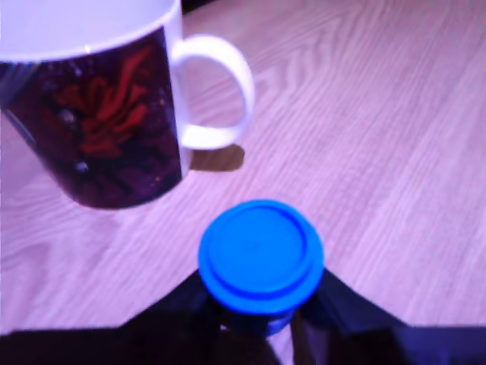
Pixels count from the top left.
The bright blue coffee capsule — how wide is it in reality? Report lengths in cm. Just the number.
3.2
How do the bright blue coffee capsule and the coffee cup compare, which is closer to the camera?
bright blue coffee capsule
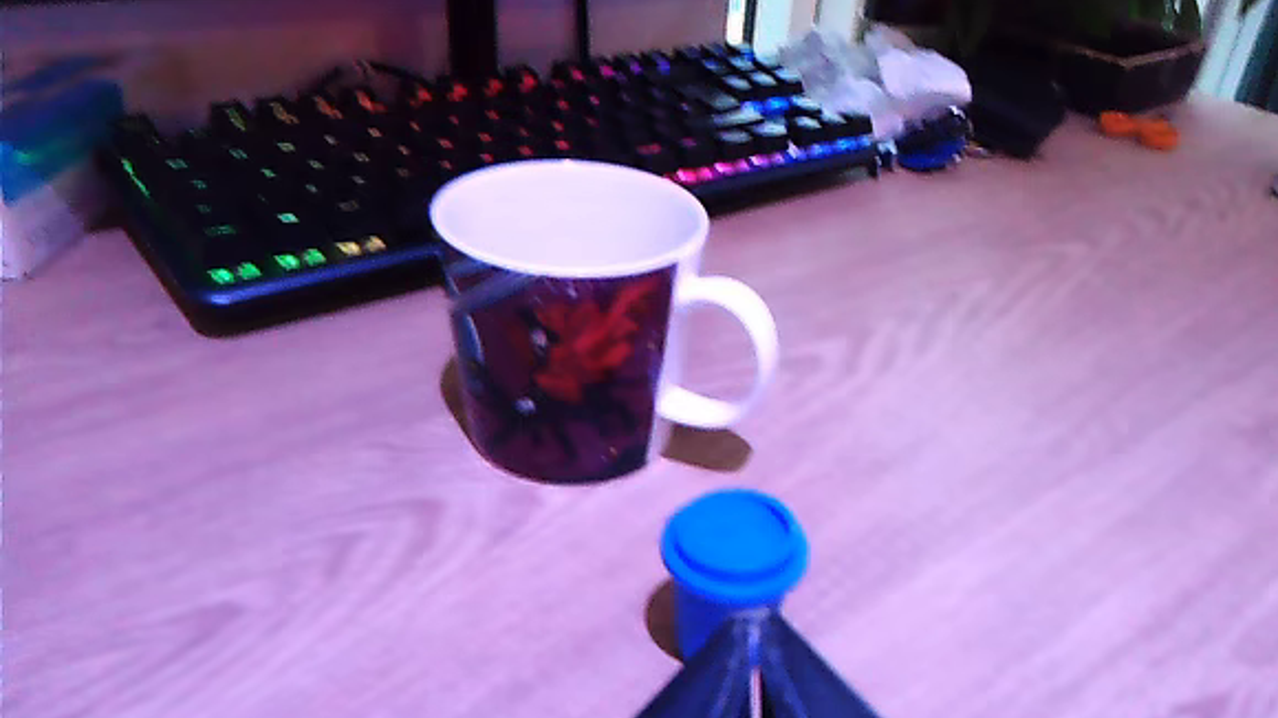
The cup — how wide is it in reality? Report lengths in cm. Just the number.
9.3
How do the capsule and the cup compare, which is closer to the camera?
capsule
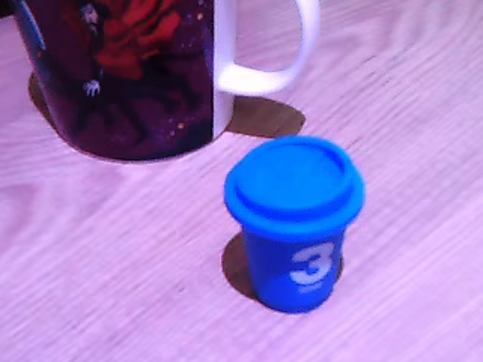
The capsule — how wide is it in reality? Report lengths in cm. Just the number.
3.3
How do the mug and the capsule compare, which is closer to the camera?
capsule
